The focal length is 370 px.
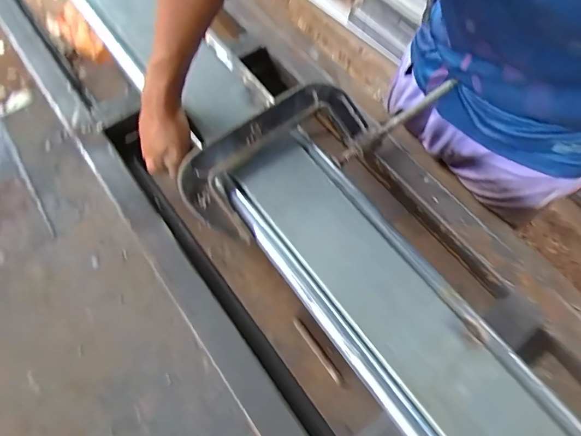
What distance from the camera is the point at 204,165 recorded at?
1.380ft

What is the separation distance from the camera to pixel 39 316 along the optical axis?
0.500 m

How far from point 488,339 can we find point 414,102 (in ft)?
1.285

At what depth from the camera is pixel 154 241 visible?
44.3 centimetres

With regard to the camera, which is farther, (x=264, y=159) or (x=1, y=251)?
(x=1, y=251)

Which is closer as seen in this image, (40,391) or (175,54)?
(175,54)

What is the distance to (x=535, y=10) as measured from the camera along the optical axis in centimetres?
23.7

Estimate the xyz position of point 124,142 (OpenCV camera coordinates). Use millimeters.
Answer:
(-239, -108, 536)

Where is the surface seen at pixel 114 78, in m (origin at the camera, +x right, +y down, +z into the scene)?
(-0.377, -0.299, 0.799)

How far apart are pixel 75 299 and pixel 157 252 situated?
18.3cm

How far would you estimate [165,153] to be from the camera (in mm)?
442

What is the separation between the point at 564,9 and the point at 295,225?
29.0cm

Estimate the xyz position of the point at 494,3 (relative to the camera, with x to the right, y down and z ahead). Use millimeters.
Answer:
(146, -154, 267)

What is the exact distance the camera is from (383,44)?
142.1 centimetres

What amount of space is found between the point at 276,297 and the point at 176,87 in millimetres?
309

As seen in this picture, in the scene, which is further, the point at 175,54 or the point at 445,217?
the point at 445,217

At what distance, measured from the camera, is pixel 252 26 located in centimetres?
57.0

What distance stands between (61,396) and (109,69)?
24.72 inches

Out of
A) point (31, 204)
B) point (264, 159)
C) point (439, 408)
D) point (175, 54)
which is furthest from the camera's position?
point (31, 204)

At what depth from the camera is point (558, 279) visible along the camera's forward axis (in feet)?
1.807

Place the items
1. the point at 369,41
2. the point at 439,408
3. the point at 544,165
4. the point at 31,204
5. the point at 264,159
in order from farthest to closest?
the point at 369,41, the point at 31,204, the point at 544,165, the point at 264,159, the point at 439,408

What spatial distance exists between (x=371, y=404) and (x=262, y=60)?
53.3 centimetres

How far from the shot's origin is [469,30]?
0.333 metres
